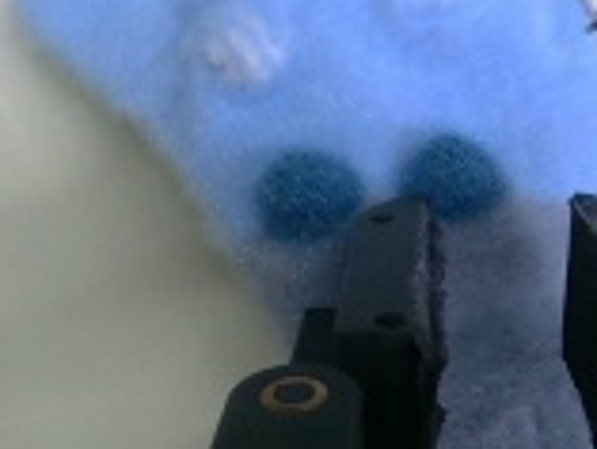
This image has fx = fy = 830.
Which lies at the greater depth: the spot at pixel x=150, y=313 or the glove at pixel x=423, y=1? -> The spot at pixel x=150, y=313
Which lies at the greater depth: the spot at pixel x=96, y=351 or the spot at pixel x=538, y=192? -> The spot at pixel x=96, y=351
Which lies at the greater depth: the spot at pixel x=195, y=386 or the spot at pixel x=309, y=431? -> The spot at pixel x=195, y=386
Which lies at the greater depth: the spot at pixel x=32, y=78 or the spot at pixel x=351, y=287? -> The spot at pixel x=32, y=78
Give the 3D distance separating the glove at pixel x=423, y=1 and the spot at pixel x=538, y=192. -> About 1.0 inches
